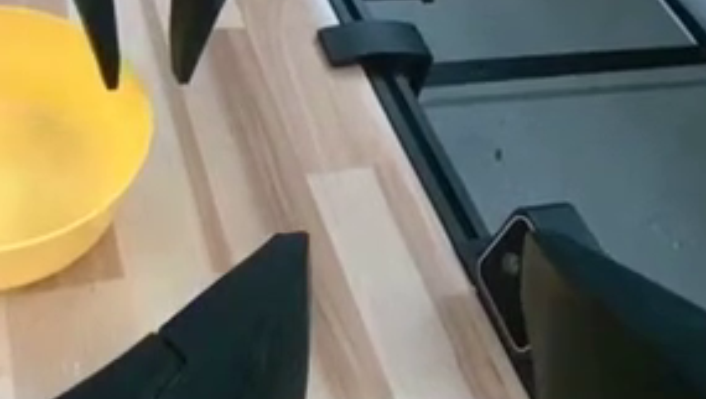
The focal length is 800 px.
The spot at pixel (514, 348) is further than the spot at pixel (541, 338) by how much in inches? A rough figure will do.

roughly 9 inches

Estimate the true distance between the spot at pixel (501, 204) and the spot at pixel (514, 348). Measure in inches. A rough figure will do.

roughly 48 inches

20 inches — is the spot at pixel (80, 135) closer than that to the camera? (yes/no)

yes

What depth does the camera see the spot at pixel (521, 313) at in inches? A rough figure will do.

roughly 13 inches

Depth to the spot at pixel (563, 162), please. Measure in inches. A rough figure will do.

roughly 65 inches

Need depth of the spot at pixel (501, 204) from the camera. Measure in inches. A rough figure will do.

roughly 60 inches

